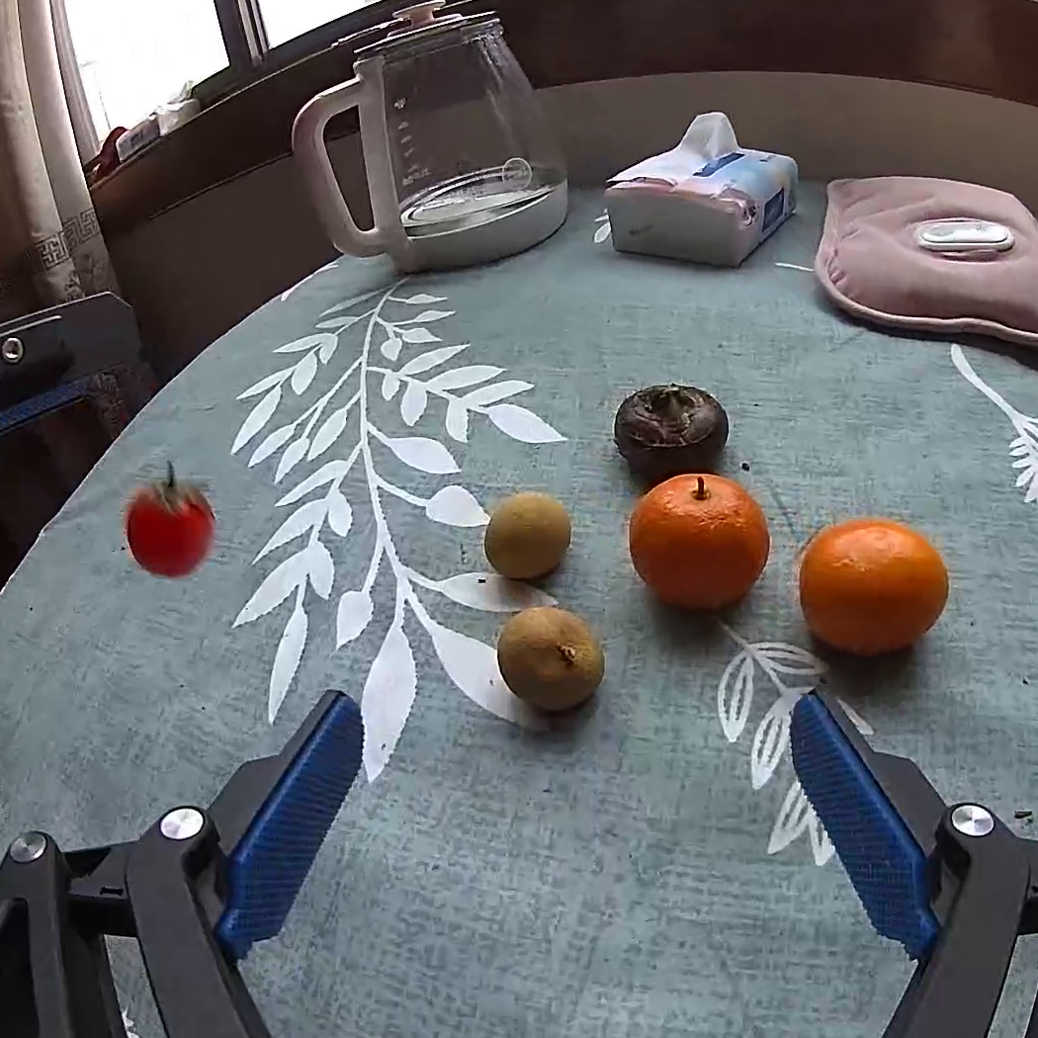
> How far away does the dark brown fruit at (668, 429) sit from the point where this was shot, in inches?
8.1in
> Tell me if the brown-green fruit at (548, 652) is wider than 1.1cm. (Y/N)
Y
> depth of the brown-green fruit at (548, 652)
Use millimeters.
150mm
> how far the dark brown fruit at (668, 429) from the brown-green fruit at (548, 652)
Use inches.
3.7in
